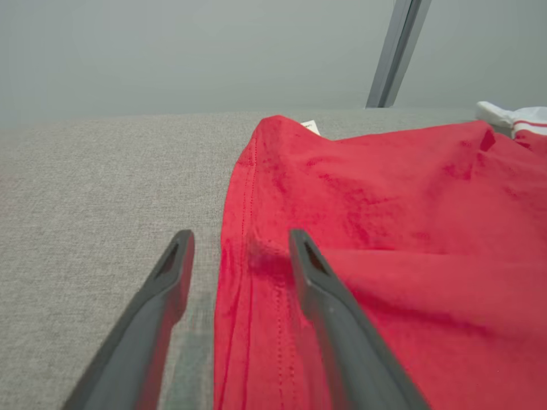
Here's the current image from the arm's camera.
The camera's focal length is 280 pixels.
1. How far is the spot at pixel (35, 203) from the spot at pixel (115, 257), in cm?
8.6 cm
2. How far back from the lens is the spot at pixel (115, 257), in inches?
5.5 in
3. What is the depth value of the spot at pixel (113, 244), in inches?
5.8 in
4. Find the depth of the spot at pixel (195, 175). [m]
0.198 m
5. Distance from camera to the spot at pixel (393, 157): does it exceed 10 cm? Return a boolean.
true
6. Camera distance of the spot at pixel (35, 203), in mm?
170 mm
